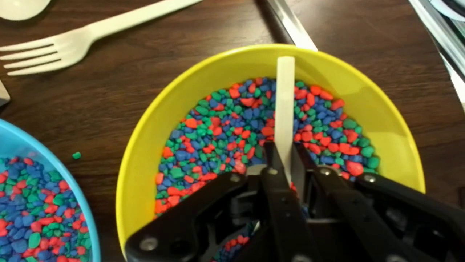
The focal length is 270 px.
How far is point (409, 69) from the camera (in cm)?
23.2
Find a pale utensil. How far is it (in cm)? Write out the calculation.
Position in the image: (284, 102)
Endpoints: (275, 120), (293, 120)
Apparent span = 293 − 275 = 18 px
True span ≈ 1.1 cm
Depth = focal length × true span ÷ apparent span = 270 × 1.1 ÷ 18 = 16.5 cm
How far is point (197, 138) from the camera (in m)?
0.175
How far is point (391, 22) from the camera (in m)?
0.233
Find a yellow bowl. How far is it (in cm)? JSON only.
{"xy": [392, 145], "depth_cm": 16.4}
